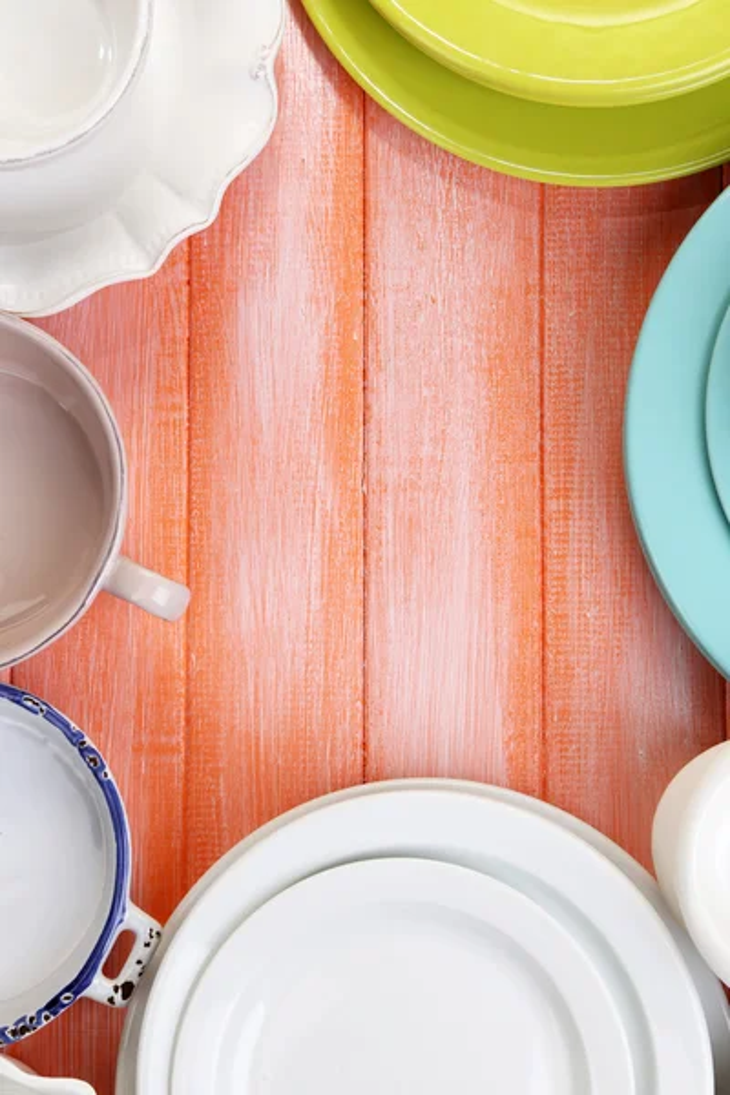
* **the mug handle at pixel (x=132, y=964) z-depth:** 784 mm.
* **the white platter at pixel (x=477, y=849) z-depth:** 763 mm.
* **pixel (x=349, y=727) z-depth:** 823 mm.
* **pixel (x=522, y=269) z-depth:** 825 mm.
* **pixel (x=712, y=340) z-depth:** 755 mm.
